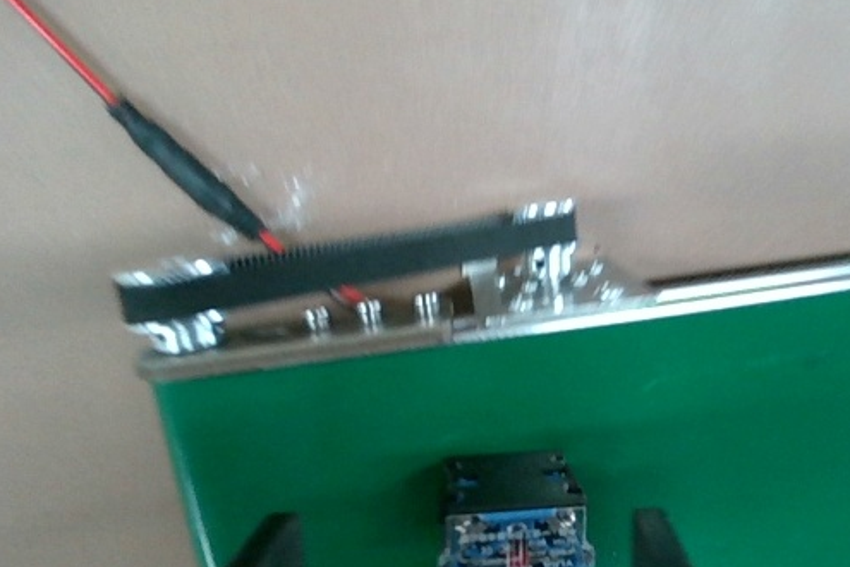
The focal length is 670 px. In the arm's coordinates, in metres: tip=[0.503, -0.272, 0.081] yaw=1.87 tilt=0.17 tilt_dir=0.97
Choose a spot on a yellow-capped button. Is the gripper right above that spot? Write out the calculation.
Yellow-capped button: pixel (516, 557)
Spot straight below the gripper: (468, 534)
Error right in the picture ~ 0.011 m
Error up in the picture ~ -0.002 m
Picture right, in the arm's axes = (cos(yaw), sin(yaw)) = (cos(1.87), sin(1.87)) = (-0.295, 0.956)
Picture up, in the arm's axes = (-sin(yaw), cos(yaw)) = (-0.956, -0.295)
Move = error right * picture right + error up * picture up = 0.011 * (-0.295, 0.956) + (-0.002) * (-0.956, -0.295) = (-0.001, 0.011) m
Goal = tip + move = (0.503, -0.272) + (-0.001, 0.011) = (0.502, -0.261) m
Distance to move = sqrt((-0.001)**2 + 0.011**2) = 0.011 m
Lined up (within 0.02 m)? 0.011 < 0.02, so yes
